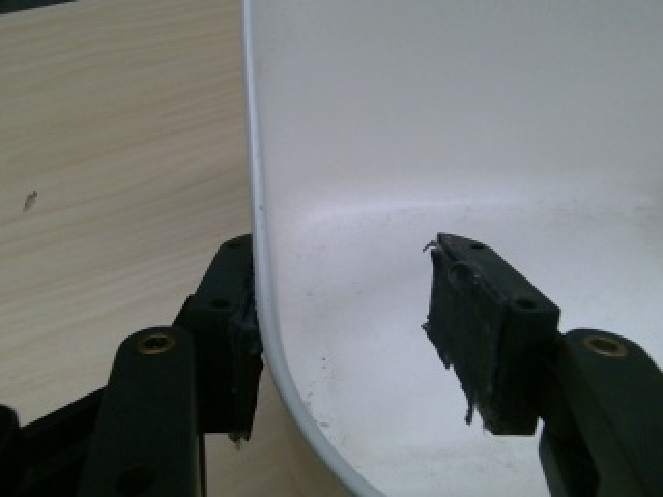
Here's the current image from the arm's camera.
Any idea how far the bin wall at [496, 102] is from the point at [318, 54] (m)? I'd say 0.095 m.
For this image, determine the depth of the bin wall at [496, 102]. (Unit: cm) About 23.1 cm from the camera.
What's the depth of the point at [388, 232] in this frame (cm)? The depth is 24.3 cm.
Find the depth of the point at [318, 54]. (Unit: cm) It's 20.3 cm away.
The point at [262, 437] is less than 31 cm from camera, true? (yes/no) Yes
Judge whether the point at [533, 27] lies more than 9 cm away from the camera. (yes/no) Yes
